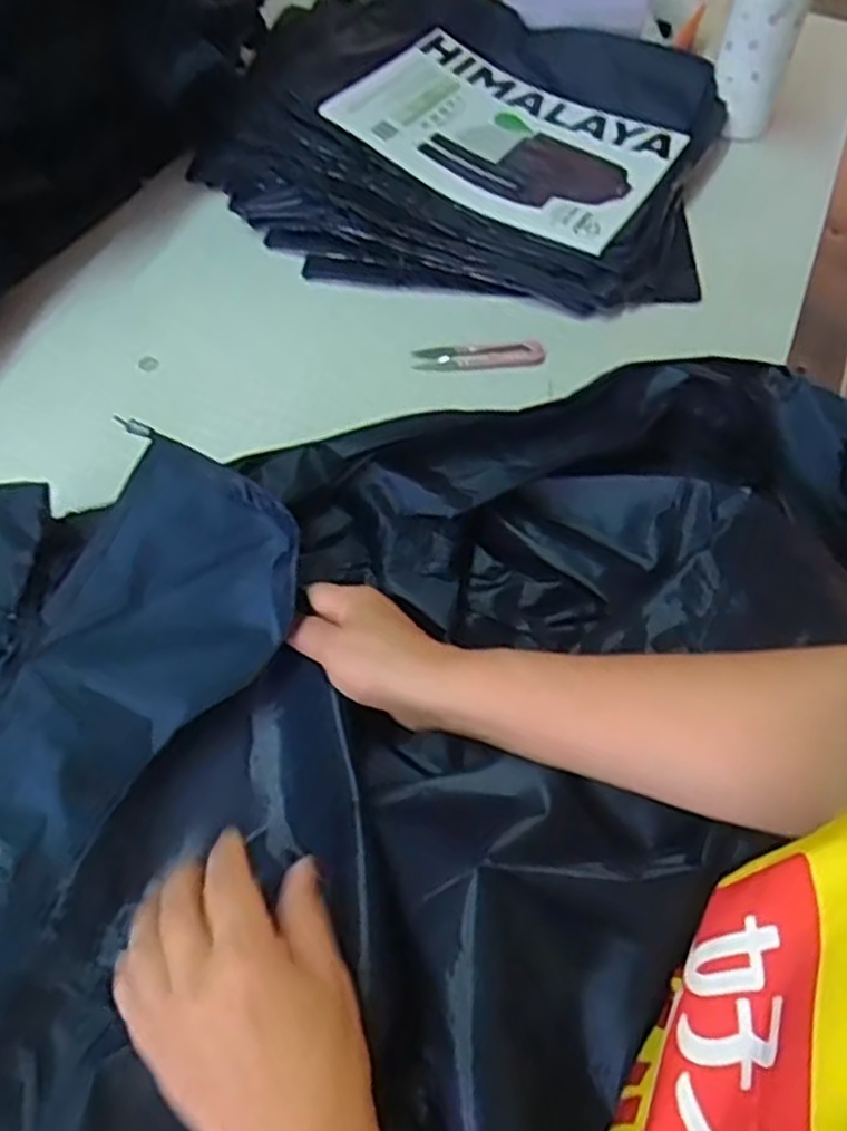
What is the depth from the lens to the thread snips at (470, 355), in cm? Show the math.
Opposite edges: (414, 361), (546, 353)
Physical size across the view ≈ 10.5 cm
Size in pixels = √((546 − 414)² + (361 − 353)²) = 132 px
Focal length ≈ 840 px
Depth = focal length × physical size ÷ size in pixels = 840 × 10.5 ÷ 132 = 66.8 cm
